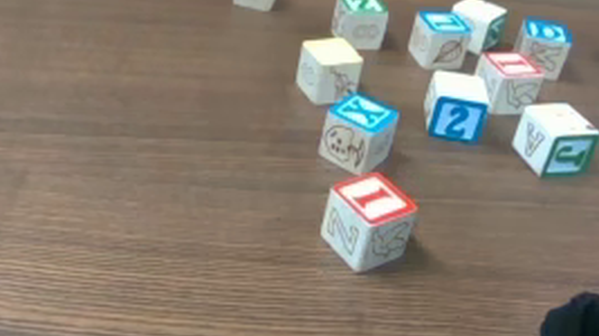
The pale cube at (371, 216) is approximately 46 millimetres in width.
